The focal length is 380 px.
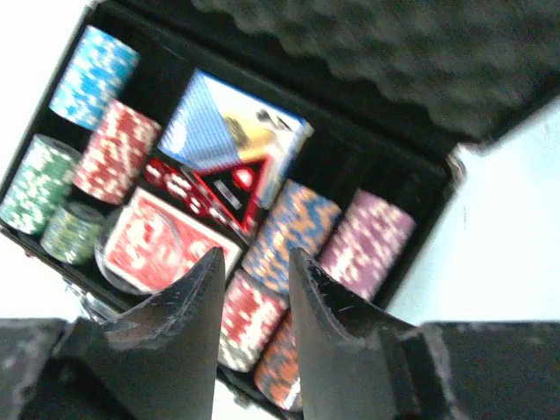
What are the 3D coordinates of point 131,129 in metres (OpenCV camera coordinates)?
(-0.104, -0.056, 0.259)

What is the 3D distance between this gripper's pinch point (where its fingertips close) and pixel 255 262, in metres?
0.099

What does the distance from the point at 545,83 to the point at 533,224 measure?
5.16 inches

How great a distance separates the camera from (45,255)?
0.898 ft

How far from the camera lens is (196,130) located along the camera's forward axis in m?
0.261

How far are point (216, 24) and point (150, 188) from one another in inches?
4.95

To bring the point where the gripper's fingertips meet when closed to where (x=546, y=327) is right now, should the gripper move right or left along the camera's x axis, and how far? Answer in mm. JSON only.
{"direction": "right", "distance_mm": 34}

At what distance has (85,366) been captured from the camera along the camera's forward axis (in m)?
0.038

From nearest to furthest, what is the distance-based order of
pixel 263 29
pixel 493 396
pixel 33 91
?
1. pixel 493 396
2. pixel 263 29
3. pixel 33 91

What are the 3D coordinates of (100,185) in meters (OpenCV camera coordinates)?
(-0.128, -0.017, 0.260)

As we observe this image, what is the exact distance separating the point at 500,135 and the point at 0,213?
1.108 ft

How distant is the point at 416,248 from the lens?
0.795 ft

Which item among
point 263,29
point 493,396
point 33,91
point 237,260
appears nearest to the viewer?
point 493,396

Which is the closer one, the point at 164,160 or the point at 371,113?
the point at 371,113

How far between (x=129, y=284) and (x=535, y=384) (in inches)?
10.95

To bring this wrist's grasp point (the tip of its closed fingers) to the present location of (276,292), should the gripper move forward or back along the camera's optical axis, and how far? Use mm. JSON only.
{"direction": "forward", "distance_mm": 97}

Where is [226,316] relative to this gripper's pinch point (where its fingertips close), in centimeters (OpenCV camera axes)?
(-2.6, 5.2, 9.9)

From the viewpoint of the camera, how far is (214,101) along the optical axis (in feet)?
0.833

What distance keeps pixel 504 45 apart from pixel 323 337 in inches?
6.49

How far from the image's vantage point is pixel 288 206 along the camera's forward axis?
0.799 ft

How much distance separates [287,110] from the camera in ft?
0.822

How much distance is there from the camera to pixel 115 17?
271 mm

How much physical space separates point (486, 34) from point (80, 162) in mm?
258

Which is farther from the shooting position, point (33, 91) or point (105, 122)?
point (33, 91)

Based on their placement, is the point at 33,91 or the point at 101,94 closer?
the point at 101,94

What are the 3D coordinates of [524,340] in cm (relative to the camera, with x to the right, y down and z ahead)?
(2.2, 1.2, 3.4)

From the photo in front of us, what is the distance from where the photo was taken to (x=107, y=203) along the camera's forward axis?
284 millimetres
